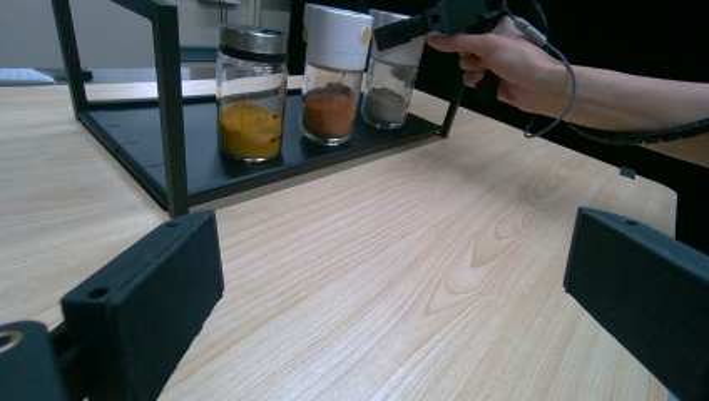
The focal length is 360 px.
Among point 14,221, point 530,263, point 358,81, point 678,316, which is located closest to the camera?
point 678,316

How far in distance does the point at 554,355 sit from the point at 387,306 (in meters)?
0.124

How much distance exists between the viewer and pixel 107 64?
138.4 cm

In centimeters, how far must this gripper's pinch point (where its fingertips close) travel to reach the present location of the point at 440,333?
17.5

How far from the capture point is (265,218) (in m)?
0.332

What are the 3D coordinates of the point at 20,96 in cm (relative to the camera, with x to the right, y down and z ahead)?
(-40.7, -12.8, 44.0)

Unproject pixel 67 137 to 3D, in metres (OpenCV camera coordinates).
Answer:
(-0.304, -0.067, 0.382)

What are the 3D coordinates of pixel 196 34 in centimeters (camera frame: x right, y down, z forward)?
(-68.2, -72.0, 155.5)

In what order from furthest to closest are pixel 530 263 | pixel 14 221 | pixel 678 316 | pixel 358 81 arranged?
1. pixel 358 81
2. pixel 530 263
3. pixel 14 221
4. pixel 678 316

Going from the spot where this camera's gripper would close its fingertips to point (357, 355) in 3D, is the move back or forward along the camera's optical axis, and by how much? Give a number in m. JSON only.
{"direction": "forward", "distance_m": 0.114}

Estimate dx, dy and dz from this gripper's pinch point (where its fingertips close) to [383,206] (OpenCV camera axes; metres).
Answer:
(0.022, -0.002, 0.279)

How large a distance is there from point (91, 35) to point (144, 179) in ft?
4.475

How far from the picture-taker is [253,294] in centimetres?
25.3

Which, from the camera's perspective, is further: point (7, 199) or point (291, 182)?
point (291, 182)

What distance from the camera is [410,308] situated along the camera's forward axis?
271 mm

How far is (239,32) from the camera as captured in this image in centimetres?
32.0

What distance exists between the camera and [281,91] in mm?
373

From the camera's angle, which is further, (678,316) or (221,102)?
(221,102)

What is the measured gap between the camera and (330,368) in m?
0.217

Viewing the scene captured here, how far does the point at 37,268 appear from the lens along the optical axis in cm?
23.5

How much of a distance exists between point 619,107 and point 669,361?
40.4 cm

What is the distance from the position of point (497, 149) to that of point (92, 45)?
147.0 centimetres

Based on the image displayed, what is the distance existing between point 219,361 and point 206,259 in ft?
0.492

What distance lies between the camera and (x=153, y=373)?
0.066 metres

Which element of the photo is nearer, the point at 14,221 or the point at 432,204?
the point at 14,221

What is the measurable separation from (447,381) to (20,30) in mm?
1627

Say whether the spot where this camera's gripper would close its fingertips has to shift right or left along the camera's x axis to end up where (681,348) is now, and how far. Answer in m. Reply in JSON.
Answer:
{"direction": "right", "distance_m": 0.054}
